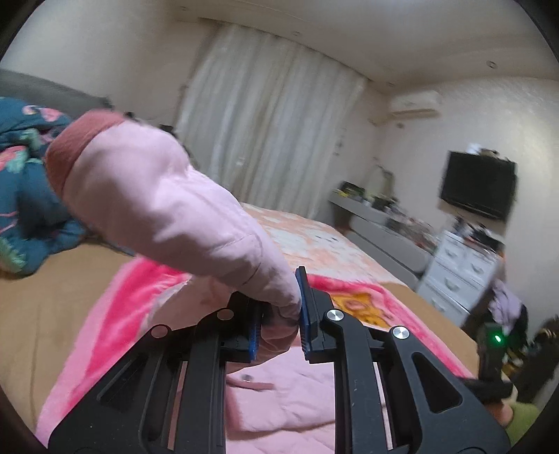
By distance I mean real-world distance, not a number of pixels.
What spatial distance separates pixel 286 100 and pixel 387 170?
1.622 meters

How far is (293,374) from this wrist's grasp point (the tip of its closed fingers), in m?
0.224

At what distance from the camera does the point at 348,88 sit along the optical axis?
257.1cm

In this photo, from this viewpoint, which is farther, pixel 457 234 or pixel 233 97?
pixel 233 97

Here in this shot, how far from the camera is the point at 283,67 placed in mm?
2292

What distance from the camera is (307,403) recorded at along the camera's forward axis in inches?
8.21

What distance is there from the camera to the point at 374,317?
578mm

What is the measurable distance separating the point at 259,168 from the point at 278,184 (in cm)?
34.1

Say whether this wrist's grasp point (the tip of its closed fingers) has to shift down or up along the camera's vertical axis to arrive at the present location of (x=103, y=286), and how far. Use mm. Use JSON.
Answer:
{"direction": "down", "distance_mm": 115}

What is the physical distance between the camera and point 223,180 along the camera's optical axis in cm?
258.1

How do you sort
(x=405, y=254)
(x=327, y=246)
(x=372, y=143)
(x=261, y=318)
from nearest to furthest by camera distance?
(x=261, y=318), (x=327, y=246), (x=405, y=254), (x=372, y=143)

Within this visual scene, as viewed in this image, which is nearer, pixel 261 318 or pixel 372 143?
pixel 261 318

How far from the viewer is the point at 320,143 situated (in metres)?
2.755

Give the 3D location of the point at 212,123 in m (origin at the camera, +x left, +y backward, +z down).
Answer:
(0.825, -2.366, -1.222)

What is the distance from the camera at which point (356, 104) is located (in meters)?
2.723

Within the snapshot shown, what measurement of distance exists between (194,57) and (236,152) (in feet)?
4.993

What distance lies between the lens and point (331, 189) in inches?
120.28

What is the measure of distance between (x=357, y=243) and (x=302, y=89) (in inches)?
81.72

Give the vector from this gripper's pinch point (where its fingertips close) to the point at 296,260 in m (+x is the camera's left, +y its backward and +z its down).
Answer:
(-0.071, -0.740, 0.121)

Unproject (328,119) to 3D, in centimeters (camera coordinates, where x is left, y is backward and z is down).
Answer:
(-67.3, -266.6, -141.4)

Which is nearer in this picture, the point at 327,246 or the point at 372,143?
the point at 327,246

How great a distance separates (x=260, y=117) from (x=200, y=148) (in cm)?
83.4

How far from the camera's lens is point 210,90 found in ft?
7.241

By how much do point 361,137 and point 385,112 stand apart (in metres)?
0.607

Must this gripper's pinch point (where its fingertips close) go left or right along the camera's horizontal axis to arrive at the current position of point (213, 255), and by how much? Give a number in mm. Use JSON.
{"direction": "left", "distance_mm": 19}

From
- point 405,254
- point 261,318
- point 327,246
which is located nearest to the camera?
point 261,318

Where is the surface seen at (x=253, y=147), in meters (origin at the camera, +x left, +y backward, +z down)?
(0.322, -2.533, -0.925)
